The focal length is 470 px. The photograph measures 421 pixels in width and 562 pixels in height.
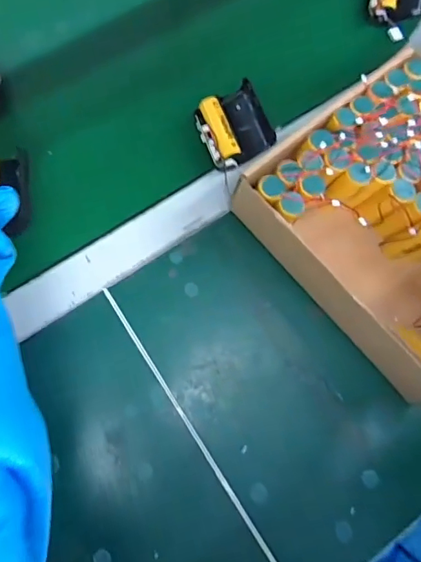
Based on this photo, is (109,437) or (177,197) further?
(177,197)

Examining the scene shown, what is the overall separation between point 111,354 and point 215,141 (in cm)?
23.0

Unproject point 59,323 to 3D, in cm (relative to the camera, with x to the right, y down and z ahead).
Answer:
(-14.0, 3.6, 42.0)

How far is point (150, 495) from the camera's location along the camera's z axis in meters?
0.416

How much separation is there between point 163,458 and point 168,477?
0.046 ft

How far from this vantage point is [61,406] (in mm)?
410

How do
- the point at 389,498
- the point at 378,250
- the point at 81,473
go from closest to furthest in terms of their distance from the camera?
the point at 81,473 < the point at 389,498 < the point at 378,250

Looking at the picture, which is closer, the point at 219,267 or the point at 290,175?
the point at 290,175

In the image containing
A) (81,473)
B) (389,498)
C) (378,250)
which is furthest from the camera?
(378,250)

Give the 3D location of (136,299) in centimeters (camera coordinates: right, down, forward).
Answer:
(-7.3, 1.4, 44.3)

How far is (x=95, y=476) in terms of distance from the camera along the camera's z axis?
408 millimetres

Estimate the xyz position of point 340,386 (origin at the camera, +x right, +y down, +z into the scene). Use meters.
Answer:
(0.107, 0.086, 0.454)

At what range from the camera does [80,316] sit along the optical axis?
16.81 inches

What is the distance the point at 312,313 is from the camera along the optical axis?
1.521 feet

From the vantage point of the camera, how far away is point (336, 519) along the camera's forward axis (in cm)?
43.3

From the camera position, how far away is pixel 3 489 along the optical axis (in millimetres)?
246

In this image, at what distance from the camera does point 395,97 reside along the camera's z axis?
0.443 meters

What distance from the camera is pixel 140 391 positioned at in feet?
1.413

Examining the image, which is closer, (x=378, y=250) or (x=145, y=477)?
(x=145, y=477)

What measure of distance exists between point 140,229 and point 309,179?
0.163m

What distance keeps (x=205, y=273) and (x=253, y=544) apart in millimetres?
219

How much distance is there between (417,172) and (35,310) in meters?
0.355

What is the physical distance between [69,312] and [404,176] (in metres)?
0.319
